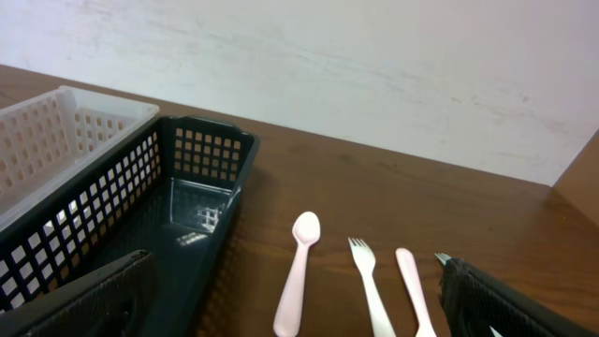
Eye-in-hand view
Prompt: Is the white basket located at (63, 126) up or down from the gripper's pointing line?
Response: It's down.

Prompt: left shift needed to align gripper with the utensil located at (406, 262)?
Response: No

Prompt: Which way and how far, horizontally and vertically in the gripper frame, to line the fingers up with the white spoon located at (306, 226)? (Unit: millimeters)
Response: Go 10 millimeters to the right and 146 millimeters down.

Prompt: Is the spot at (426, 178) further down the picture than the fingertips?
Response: No.

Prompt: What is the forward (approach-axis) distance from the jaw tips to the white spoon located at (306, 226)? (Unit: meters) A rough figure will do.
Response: Around 0.23 meters forward.

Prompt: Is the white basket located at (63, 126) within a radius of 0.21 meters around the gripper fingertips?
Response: No

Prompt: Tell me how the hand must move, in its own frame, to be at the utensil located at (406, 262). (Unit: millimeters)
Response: The TCP reaches the utensil located at (406, 262) after a tool-frame translation of 125 millimeters to the right, 173 millimeters down and 200 millimeters forward.

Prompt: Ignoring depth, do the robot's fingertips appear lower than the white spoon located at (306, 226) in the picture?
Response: Yes.

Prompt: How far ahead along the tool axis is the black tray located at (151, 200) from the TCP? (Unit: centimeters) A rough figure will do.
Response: Roughly 23 centimeters.

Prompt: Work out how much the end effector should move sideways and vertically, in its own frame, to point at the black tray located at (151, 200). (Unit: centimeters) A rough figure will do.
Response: To center the black tray located at (151, 200) on the tool axis, the gripper moves 17 centimeters to the left and 11 centimeters down.

